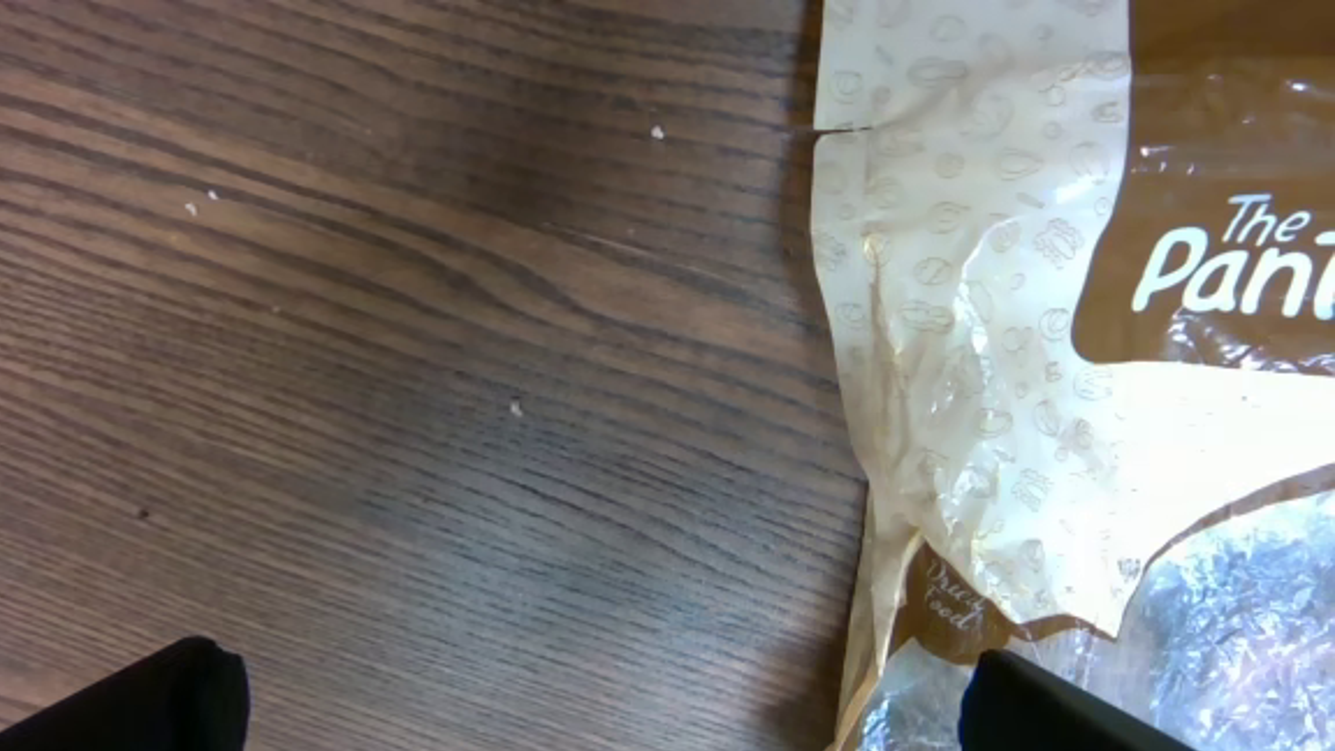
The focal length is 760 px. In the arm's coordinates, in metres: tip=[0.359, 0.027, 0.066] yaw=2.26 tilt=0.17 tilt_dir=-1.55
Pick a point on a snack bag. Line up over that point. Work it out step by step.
Snack bag: at (1074, 161)
Spot straight below the gripper: (638, 459)
Gap right in the image ≈ 0.065 m
Gap up in the image ≈ 0.063 m
Image right, in the arm's axes = (cos(yaw), sin(yaw)) = (cos(2.26), sin(2.26)) = (-0.636, 0.772)
Image up, in the arm's axes = (-sin(yaw), cos(yaw)) = (-0.772, -0.636)
Move = gap right × image right + gap up × image up = 0.065 × (-0.636, 0.772) + 0.063 × (-0.772, -0.636) = (-0.090, 0.010) m
Goal = tip + move = (0.359, 0.027) + (-0.090, 0.010) = (0.269, 0.037) m
Length of the move = √((-0.090)² + 0.010²) = 0.091 m
Already lined up (within 0.02 m)? 0.091 ≥ 0.02, so no
